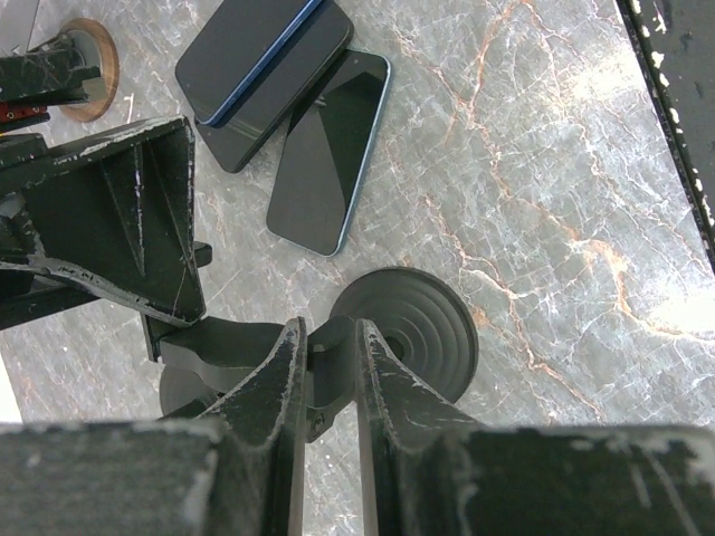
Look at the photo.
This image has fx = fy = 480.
Q: Estimate the distance from the camera to the spot at (x=428, y=101).
A: 12.9 in
Q: Let me know the depth of the spot at (x=450, y=34).
A: 12.5 in
Q: Give me the depth of the spot at (x=684, y=116).
A: 10.7 in
Q: So how far is the spot at (x=684, y=116) from the spot at (x=267, y=258)?
A: 11.6 in
Q: For this image, determine the depth of the spot at (x=442, y=316).
A: 13.2 in
Q: If I'm looking through this camera, how far away is the spot at (x=142, y=83)?
A: 16.9 in
